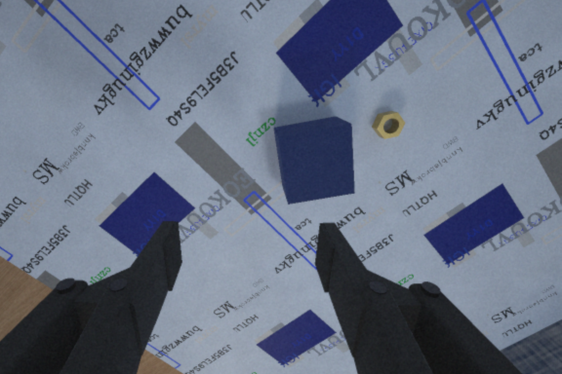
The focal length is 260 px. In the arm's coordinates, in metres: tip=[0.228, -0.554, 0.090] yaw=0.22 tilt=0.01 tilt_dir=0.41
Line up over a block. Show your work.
Block: pixel (315, 159)
Spot straight below the gripper: (247, 161)
Gap right in the picture ~ 0.049 m
Gap up in the picture ~ 0.014 m
Picture right, in the arm's axes = (cos(yaw), sin(yaw)) = (cos(0.22), sin(0.22)) = (0.976, 0.218)
Picture up, in the arm's axes = (-sin(yaw), cos(yaw)) = (-0.218, 0.976)
Move = gap right * picture right + gap up * picture up = 0.049 * (0.976, 0.218) + 0.014 * (-0.218, 0.976) = (0.045, 0.024) m
Target = tip + move = (0.228, -0.554) + (0.045, 0.024) = (0.273, -0.530) m
Distance to move = sqrt(0.045**2 + 0.024**2) = 0.051 m
Lined up already (within 0.02 m)? 0.051 >= 0.02, so no
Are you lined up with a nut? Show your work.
Nut: pixel (393, 128)
Spot straight below the gripper: (247, 161)
Gap right in the picture ~ 0.119 m
Gap up in the picture ~ 0.031 m
Picture right, in the arm's axes = (cos(yaw), sin(yaw)) = (cos(0.22), sin(0.22)) = (0.976, 0.218)
Picture up, in the arm's axes = (-sin(yaw), cos(yaw)) = (-0.218, 0.976)
Move = gap right * picture right + gap up * picture up = 0.119 * (0.976, 0.218) + 0.031 * (-0.218, 0.976) = (0.109, 0.056) m
Target = tip + move = (0.228, -0.554) + (0.109, 0.056) = (0.337, -0.498) m
Distance to move = sqrt(0.109**2 + 0.056**2) = 0.123 m
Lined up (within 0.02 m)? 0.123 >= 0.02, so no
